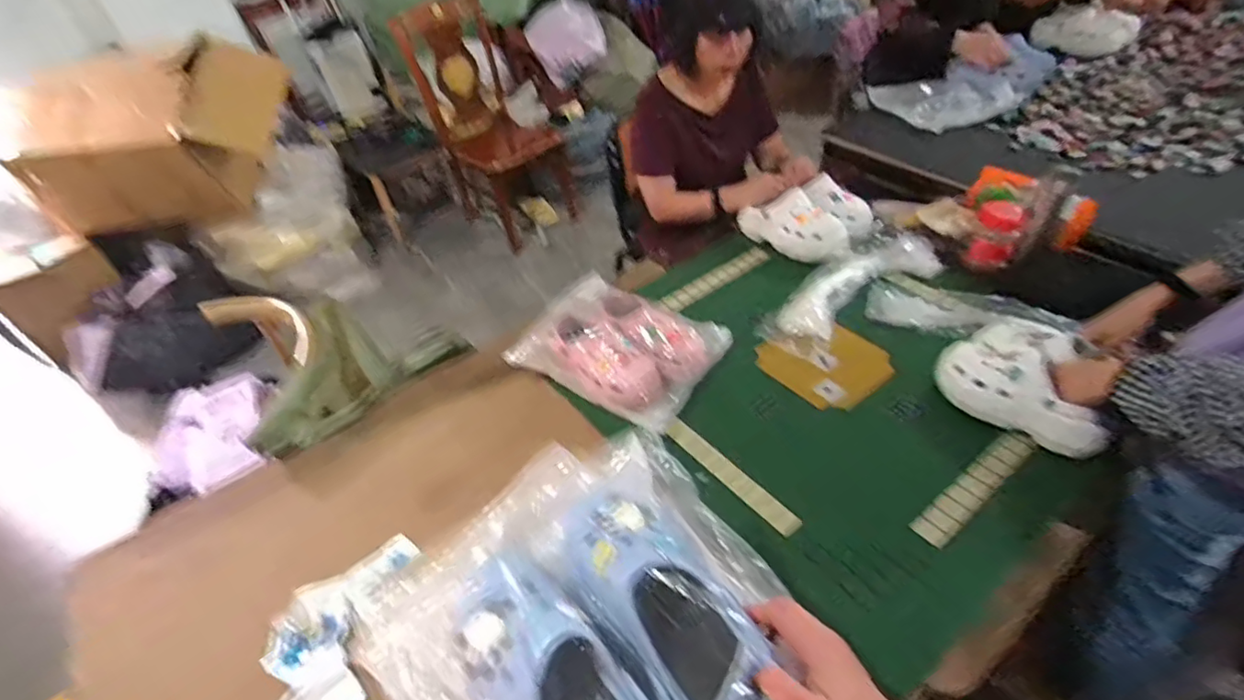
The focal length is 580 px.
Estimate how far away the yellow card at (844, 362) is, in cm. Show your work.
Edge pixels: (758, 367), (893, 367)
Real span ≈ 27.8 cm
Span in the image = 893 - 758 = 135 px
Distance = focal length × real span / span in the image = 580 × 27.8 / 135 = 119.4 cm
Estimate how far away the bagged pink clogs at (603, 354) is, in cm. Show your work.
Edge pixels: (503, 357), (731, 334)
Real span ≈ 46.7 cm
Span in the image = √((731 - 503)² + (357 - 334)²) = 229 px
Distance = focal length × real span / span in the image = 580 × 46.7 / 229 = 118.3 cm
